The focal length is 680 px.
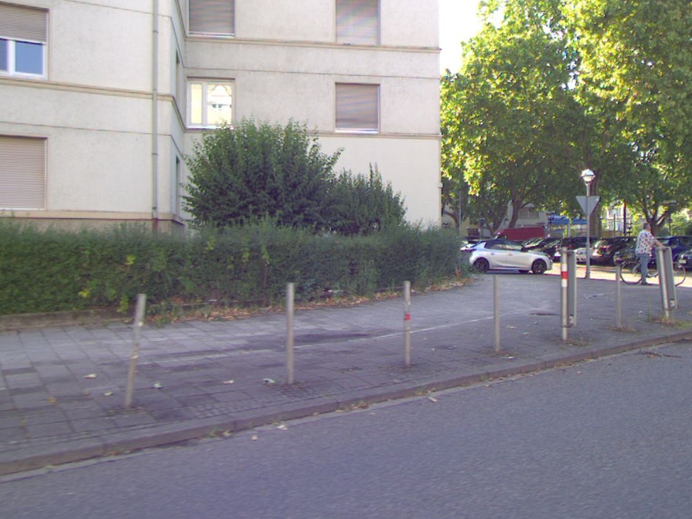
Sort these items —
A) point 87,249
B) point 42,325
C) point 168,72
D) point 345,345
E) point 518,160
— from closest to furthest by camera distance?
point 345,345, point 42,325, point 87,249, point 168,72, point 518,160

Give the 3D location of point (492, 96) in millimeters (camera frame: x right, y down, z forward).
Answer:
(9856, -10457, 45397)

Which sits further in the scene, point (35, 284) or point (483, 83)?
point (483, 83)

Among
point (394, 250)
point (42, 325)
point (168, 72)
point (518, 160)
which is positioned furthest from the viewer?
point (518, 160)

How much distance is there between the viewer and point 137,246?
35.7ft

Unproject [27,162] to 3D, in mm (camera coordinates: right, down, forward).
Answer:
(-7622, -2235, 16300)

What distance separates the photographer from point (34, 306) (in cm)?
997

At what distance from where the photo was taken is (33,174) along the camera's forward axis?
53.6 feet

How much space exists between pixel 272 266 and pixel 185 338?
395 centimetres

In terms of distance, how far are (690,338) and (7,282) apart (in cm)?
952

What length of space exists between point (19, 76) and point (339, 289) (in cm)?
913

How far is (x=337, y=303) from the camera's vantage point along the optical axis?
12.6 metres

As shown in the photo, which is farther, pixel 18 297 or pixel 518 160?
pixel 518 160

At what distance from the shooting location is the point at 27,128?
1612cm

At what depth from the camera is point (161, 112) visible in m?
17.7

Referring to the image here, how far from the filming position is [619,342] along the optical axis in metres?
9.07

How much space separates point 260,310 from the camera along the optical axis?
11.7 metres

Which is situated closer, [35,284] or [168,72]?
[35,284]

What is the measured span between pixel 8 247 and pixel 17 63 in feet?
38.7

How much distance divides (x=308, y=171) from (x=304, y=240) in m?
2.40

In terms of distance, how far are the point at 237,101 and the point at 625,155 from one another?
2950 centimetres

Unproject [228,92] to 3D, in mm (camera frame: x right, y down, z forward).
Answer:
(-4032, -5545, 23367)

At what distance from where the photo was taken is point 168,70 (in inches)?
730
